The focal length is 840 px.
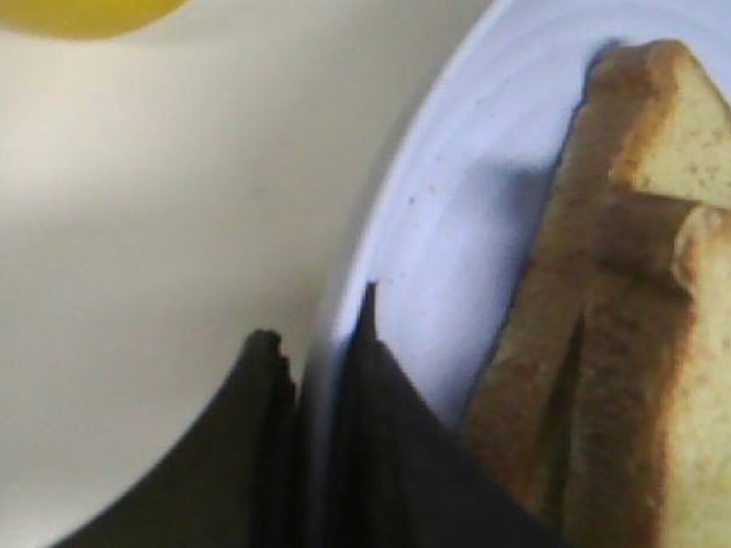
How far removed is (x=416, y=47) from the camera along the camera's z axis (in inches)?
9.41

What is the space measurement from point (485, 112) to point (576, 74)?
0.093ft

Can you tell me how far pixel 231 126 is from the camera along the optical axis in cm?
20.7

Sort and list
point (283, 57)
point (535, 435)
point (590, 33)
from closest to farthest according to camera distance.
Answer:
point (535, 435), point (590, 33), point (283, 57)

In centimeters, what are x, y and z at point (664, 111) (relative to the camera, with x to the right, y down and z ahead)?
(6.2, -3.4, 17.7)

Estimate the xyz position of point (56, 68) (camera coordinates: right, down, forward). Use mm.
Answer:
(-70, -46, 185)

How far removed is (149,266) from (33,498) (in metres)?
0.054

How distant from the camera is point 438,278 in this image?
0.176m

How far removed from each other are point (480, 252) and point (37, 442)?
0.102m

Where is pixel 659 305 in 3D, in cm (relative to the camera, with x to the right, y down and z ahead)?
(5.1, 0.5, 15.2)

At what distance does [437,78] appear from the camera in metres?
0.126

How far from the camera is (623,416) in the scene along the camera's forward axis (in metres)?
0.154

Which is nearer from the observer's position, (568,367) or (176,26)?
(568,367)

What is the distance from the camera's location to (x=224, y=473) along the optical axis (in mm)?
84

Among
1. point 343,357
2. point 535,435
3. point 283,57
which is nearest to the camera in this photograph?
point 343,357

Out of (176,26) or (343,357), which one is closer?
(343,357)

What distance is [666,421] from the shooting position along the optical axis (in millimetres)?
147

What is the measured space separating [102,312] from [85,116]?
0.147 feet

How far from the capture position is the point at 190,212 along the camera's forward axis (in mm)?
200

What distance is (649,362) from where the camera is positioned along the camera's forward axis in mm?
151

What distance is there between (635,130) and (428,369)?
0.065 metres

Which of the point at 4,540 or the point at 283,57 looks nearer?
the point at 4,540

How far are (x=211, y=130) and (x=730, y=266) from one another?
0.119 m
